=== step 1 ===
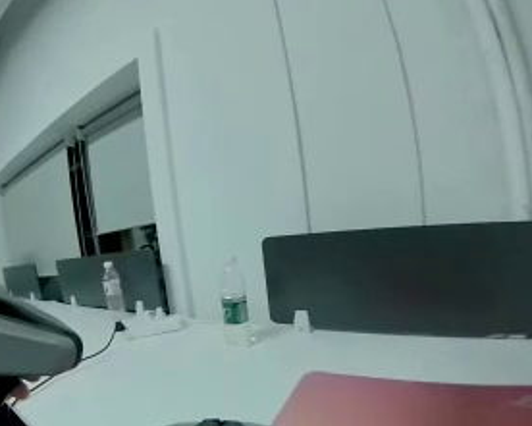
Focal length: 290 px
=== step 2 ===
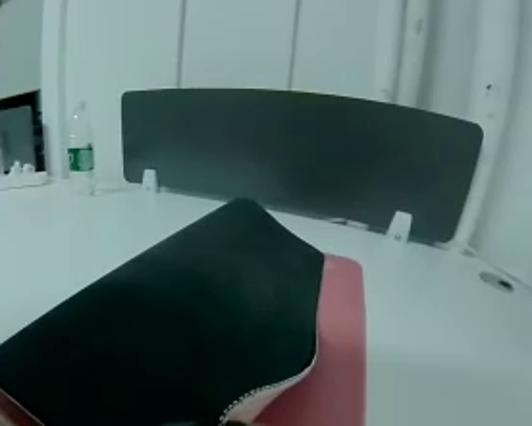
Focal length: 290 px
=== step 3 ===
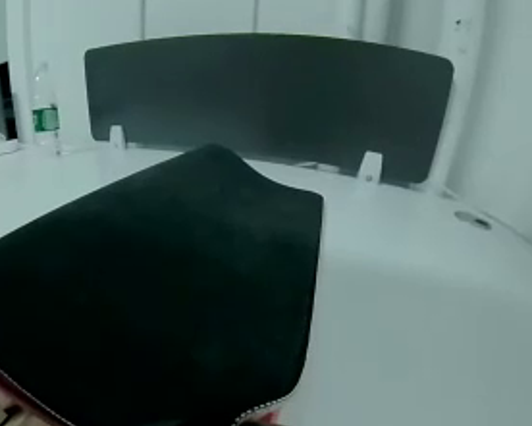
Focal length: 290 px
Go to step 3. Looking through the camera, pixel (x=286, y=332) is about 17 cm away.
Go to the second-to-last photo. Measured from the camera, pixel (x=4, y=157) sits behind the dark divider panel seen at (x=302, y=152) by 26 cm.
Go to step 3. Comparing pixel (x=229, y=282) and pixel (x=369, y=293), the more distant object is pixel (x=369, y=293).
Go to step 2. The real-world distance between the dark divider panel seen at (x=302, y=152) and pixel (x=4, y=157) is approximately 108 cm.
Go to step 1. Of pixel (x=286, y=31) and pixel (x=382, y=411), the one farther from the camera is pixel (x=286, y=31).
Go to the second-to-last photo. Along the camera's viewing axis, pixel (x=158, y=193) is 73 cm out.
